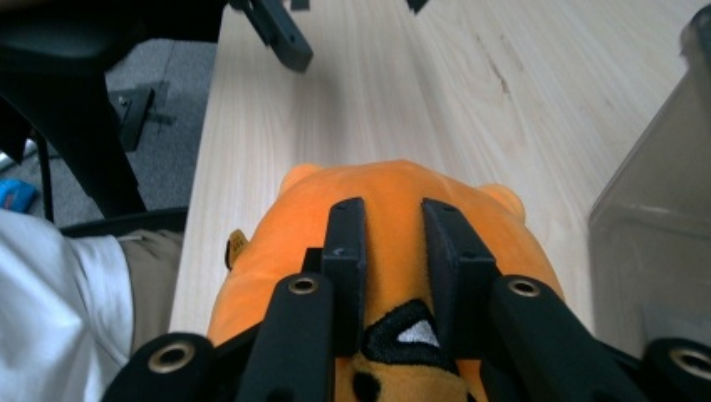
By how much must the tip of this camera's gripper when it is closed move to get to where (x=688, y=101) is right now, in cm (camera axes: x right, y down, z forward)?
(12.8, -5.0, 3.6)

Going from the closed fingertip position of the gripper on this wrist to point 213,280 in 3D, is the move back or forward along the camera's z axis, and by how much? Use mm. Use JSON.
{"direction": "forward", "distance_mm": 114}

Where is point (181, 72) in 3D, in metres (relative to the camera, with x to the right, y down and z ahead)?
(-0.680, -0.511, 1.427)

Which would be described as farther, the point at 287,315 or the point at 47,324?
the point at 47,324

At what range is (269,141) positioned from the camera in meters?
0.292

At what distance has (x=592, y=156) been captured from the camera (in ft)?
0.904

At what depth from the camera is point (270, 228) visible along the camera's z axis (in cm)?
11.9

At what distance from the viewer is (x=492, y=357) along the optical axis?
0.069 m

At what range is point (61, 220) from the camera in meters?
1.044

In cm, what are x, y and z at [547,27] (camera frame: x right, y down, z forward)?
(19.9, -18.1, 37.3)

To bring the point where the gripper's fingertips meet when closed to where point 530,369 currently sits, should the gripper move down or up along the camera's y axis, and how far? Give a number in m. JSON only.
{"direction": "down", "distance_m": 0.016}

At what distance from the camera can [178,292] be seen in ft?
0.731

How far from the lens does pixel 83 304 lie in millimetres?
286

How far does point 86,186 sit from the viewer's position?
1.467 ft

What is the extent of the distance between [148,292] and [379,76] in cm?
27.6

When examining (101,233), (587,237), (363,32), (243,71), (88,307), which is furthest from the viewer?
(101,233)

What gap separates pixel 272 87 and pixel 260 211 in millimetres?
133

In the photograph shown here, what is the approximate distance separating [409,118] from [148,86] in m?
1.420

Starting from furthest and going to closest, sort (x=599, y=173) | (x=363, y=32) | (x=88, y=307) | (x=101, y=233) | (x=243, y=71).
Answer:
(x=101, y=233)
(x=363, y=32)
(x=243, y=71)
(x=88, y=307)
(x=599, y=173)

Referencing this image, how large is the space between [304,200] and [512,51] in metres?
0.321

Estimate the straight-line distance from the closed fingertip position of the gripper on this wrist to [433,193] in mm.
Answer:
19

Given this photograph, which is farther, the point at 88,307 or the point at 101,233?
the point at 101,233

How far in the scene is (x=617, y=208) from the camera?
0.216 metres

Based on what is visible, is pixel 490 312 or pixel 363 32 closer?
pixel 490 312

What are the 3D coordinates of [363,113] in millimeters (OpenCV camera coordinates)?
(7, -76, 308)

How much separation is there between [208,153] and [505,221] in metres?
0.241

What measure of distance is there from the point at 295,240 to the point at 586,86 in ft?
1.089
